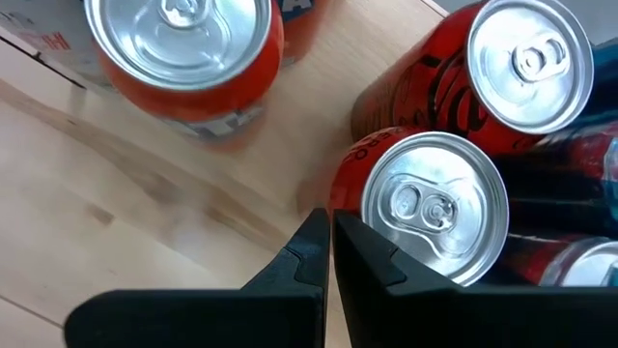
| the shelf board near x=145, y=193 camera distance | 9.6 inches. |
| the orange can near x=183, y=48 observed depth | 3.6 inches. |
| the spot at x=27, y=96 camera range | 9.2 inches. |
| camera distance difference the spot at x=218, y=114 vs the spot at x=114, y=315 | 2.8 inches. |
